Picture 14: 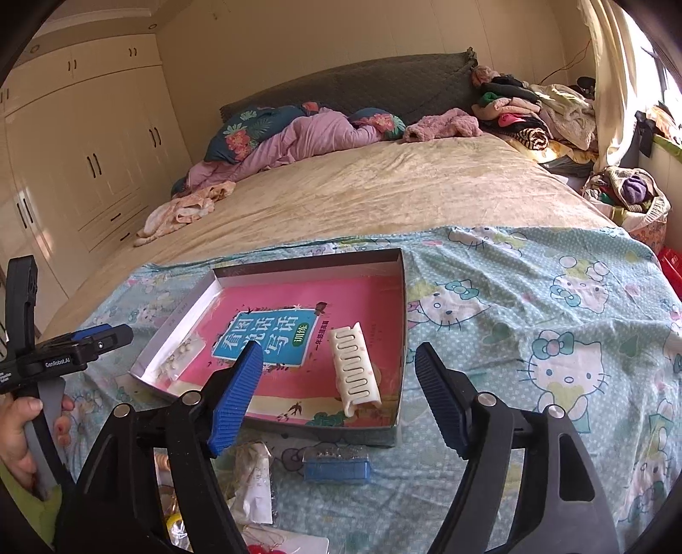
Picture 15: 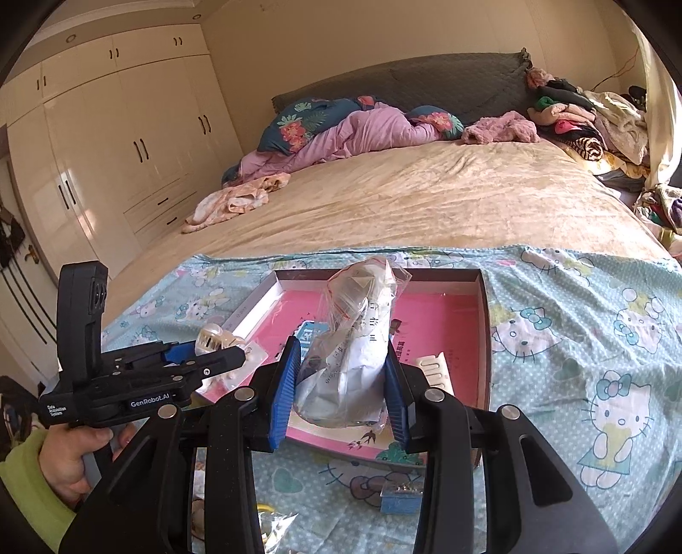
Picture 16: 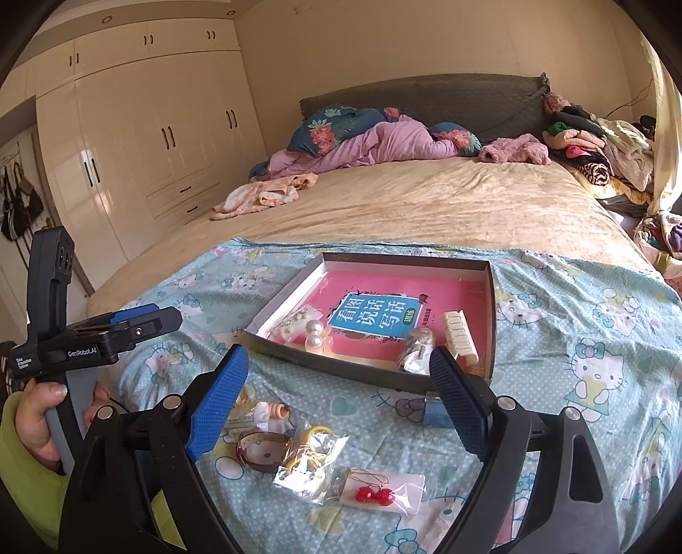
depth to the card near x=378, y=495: 16 centimetres
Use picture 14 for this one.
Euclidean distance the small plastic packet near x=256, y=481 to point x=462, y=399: 16 centimetres
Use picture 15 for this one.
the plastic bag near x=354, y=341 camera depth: 10 centimetres
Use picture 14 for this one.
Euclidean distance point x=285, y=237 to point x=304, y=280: 18 centimetres
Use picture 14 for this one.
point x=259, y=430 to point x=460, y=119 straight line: 145 centimetres
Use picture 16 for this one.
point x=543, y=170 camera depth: 88 centimetres
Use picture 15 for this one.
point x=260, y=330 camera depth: 35 centimetres
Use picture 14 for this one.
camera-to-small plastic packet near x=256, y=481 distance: 14 centimetres
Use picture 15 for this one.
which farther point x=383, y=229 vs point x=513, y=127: point x=513, y=127
